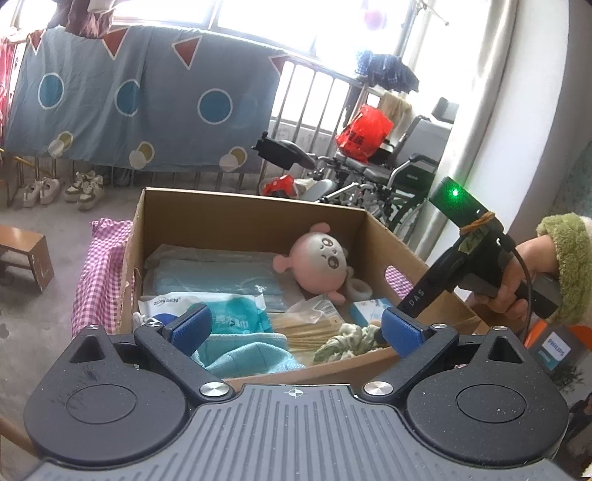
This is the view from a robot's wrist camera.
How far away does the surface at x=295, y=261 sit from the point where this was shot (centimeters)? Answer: 41 cm or so.
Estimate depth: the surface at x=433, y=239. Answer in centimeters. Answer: Maybe 115 cm.
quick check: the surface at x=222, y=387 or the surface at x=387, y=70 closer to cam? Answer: The surface at x=222, y=387 is in front.
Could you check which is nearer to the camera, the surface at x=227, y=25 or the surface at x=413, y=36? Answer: The surface at x=227, y=25, I think.
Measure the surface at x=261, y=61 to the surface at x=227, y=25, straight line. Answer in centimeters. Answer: That's roughly 41 cm.
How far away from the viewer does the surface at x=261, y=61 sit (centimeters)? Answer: Maybe 140 cm.
